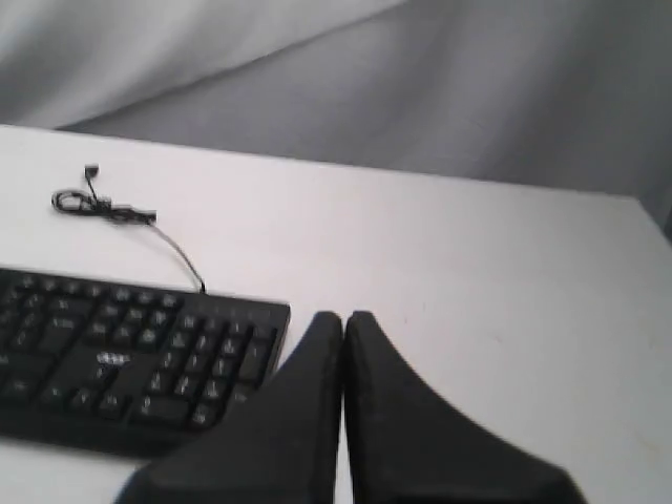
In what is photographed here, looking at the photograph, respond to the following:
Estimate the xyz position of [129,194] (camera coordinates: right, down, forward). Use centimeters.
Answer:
(-24.1, -4.2, 60.9)

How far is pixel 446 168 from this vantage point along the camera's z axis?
3.151ft

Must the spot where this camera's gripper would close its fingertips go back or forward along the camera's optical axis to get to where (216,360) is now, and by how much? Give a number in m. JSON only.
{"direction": "forward", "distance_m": 0.253}

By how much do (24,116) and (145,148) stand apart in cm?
43.7

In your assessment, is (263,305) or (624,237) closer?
(263,305)

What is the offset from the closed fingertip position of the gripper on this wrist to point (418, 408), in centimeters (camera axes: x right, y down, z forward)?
(1.0, -0.8, -4.6)

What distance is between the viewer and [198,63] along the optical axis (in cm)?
92.9

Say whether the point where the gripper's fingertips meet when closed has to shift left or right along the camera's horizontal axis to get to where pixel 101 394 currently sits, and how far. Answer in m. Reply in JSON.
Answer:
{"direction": "left", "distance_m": 0.156}

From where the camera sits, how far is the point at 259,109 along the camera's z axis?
96.2cm

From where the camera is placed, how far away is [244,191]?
24.99 inches

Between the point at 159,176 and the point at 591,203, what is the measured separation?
0.553 m

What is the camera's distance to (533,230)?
23.77 inches

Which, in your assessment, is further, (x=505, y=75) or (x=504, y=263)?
(x=505, y=75)

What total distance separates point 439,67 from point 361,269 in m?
0.497

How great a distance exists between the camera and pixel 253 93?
0.948m

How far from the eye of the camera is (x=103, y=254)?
50.8cm

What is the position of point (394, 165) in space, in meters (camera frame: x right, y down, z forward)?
(0.111, -0.123, 0.976)

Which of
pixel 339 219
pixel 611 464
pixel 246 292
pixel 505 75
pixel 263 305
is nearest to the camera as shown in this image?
pixel 611 464

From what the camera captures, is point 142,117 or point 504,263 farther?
point 142,117

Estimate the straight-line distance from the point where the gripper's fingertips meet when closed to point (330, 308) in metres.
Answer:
0.347

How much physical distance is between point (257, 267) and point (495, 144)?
57.8 centimetres

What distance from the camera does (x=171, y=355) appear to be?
0.374 meters

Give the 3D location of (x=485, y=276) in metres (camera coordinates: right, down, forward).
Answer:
(0.151, 0.047, 0.522)

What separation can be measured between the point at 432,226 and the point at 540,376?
0.224 m

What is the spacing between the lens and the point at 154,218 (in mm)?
563

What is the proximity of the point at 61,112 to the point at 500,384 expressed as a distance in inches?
37.26

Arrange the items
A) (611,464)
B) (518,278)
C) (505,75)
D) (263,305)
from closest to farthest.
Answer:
(611,464)
(263,305)
(518,278)
(505,75)
